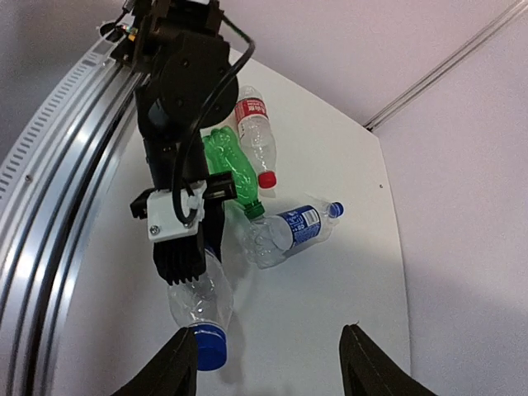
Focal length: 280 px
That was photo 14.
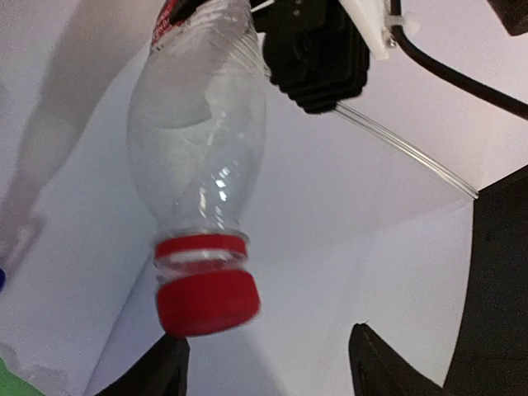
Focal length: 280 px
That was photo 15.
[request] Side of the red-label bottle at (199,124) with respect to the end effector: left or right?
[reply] left
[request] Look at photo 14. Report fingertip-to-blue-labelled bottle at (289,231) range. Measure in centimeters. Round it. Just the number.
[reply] 35
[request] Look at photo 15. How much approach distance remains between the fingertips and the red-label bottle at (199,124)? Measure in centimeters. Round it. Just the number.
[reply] 2
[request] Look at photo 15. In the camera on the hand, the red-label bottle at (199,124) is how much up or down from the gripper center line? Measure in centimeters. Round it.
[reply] 7 up
